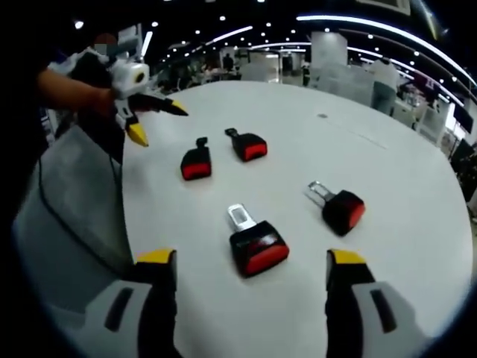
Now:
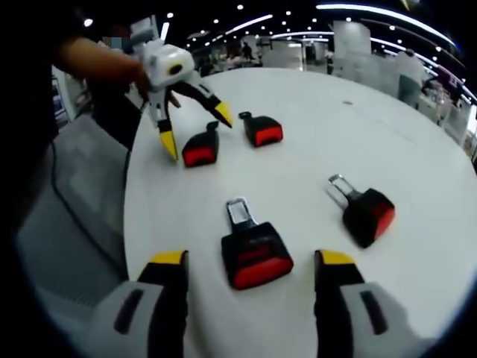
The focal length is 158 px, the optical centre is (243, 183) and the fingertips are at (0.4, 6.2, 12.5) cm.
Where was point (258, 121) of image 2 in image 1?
[246, 139]
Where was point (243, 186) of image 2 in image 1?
[238, 193]
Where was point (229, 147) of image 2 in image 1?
[221, 161]
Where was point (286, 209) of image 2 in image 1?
[276, 210]
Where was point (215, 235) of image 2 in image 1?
[220, 235]
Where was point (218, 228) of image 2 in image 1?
[222, 229]
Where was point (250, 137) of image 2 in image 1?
[239, 152]
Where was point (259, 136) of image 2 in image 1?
[248, 151]
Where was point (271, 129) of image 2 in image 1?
[258, 145]
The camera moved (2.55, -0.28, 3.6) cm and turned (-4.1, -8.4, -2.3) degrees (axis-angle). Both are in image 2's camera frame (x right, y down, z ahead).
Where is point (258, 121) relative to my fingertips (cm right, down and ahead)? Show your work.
Same point in image 1: (246, 139)
Lens distortion: too large to triangulate
Estimated depth: about 24.5 cm
Right of the camera: about 2.5 cm
Down from the camera: about -10.0 cm
From the fingertips = (right, down, depth) - fingertips = (2.5, -10.0, 24.5) - (0.4, 6.2, 12.5) = (2.1, -16.2, 12.0) cm
Would closing now pinch that exact spot? no
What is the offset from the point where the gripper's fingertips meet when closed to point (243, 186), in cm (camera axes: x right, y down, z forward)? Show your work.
Same point in image 1: (238, 193)
Lens distortion: small
Without the rotation = (238, 193) rotated by (4.1, 8.4, 2.3) degrees = (261, 182)
Shift in x = 261 - 243 = 18 px
Pixels from centre = 261 - 243 = 18 px
Depth = (focal length * move right - pixels from centre * move ahead) / shift = (158 * 2.55 - 18 * 3.6) / 18 = (402.9 - 64.8) / 18 = 338.1 / 18 = 18.8 cm
Right of the camera = (x - centre x) * depth / focal length = (243 - 243) * 18.8 / 158 = 0.0 cm
Down from the camera = (y - centre y) * depth / focal length = (186 - 183) * 18.8 / 158 = 0.4 cm
From the fingertips = (right, down, depth) - fingertips = (0.0, 0.4, 18.8) - (0.4, 6.2, 12.5) = (-0.4, -5.8, 6.3) cm
Would closing now pinch that exact spot? no
